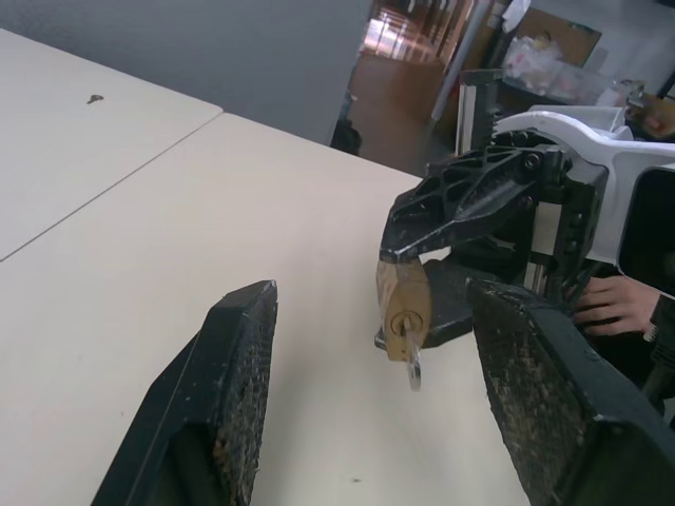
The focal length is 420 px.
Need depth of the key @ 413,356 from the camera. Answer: 9.5 centimeters
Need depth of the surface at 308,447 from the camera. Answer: 21.0 centimeters
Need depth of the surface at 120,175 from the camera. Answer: 33.5 centimeters
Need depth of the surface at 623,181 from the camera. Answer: 14.0 centimeters
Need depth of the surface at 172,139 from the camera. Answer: 41.1 centimeters
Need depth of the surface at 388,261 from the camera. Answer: 9.7 centimeters
